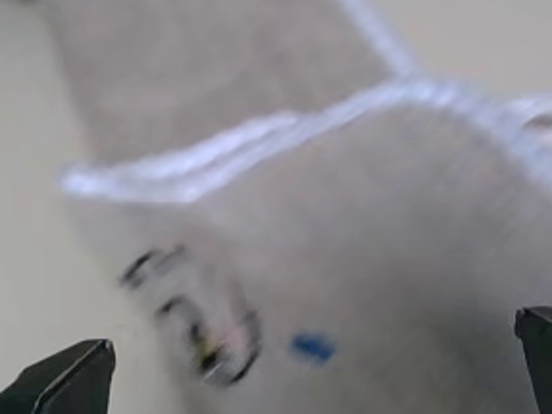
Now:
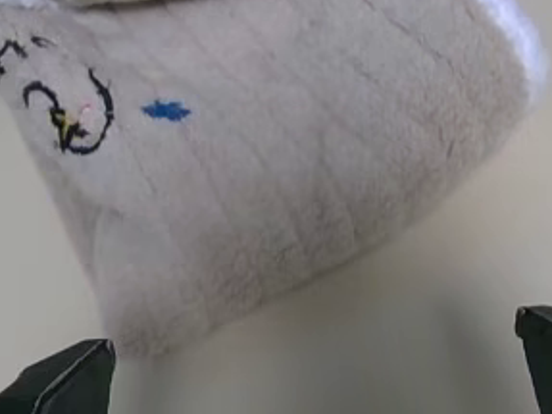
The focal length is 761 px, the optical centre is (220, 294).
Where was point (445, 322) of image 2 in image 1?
out of view
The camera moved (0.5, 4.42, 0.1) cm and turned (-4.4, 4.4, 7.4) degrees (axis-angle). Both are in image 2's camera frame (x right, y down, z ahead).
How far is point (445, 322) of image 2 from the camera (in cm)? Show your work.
Match in image 1: out of view, so can't triangulate
Depth ~ 17.4 cm
